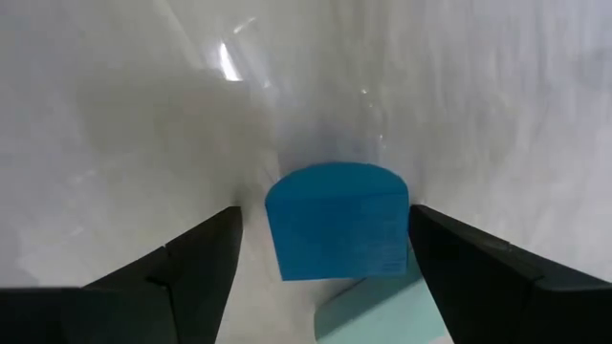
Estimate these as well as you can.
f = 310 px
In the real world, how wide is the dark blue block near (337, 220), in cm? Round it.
Somewhere near 4 cm.

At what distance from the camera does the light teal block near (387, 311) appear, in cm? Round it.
I'd estimate 11 cm.

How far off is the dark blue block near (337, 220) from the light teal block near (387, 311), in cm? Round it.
About 5 cm apart.

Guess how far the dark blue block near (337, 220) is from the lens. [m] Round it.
That's 0.09 m.

